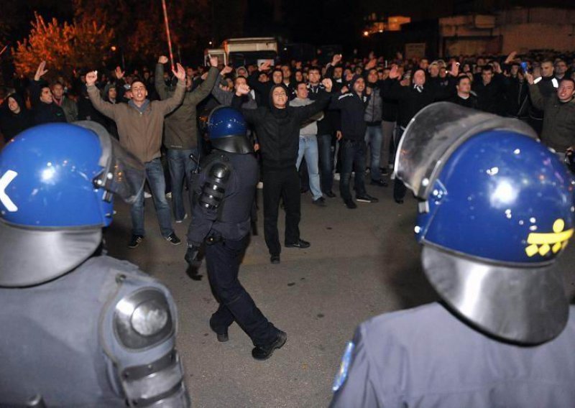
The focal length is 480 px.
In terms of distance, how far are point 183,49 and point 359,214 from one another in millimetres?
31200

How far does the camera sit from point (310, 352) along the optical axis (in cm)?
412

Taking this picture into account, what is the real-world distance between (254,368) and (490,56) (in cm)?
1677

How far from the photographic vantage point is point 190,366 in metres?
3.98

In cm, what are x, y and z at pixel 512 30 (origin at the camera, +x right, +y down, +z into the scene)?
(1709, -1321, 3684)

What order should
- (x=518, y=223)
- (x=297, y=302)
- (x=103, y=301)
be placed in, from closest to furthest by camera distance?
(x=518, y=223), (x=103, y=301), (x=297, y=302)

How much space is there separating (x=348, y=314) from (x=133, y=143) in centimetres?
364

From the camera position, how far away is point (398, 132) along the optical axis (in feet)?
29.9

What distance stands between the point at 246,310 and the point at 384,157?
21.7 ft

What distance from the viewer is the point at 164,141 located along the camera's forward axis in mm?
7355

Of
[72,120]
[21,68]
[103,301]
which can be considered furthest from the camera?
[21,68]

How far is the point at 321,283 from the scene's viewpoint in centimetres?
540

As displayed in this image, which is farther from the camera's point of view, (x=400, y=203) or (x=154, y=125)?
(x=400, y=203)

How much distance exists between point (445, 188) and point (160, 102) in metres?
5.71

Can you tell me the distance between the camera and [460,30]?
3550 cm

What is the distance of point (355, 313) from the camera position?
472cm

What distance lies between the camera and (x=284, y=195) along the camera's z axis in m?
6.20

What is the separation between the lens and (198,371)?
3922mm

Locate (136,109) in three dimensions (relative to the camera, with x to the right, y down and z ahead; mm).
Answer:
(-1988, -1242, 6363)

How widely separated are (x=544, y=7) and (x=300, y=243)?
1620 inches

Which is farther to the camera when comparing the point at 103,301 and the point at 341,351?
the point at 341,351

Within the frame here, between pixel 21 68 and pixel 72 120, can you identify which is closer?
pixel 72 120

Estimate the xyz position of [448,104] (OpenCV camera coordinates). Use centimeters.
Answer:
(56, -35, 170)
